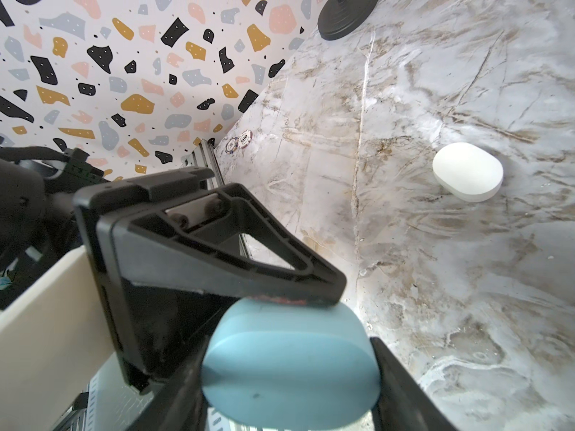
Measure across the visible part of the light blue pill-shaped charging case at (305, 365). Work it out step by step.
True size ≈ 5.5 cm
Edges: (203, 362), (378, 368)
Apparent size = √((378 − 203)² + (368 − 362)²) = 175 px
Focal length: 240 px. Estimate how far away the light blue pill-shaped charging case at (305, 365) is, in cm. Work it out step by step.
Depth = focal length × true size / apparent size = 240 × 5.5 / 175 = 7.5 cm
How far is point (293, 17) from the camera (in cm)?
52.8
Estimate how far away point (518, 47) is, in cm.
25.5
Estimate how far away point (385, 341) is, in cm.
23.8
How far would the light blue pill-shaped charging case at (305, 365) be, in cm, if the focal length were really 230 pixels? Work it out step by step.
Depth = focal length × true size / apparent size = 230 × 5.5 / 175 = 7.2 cm
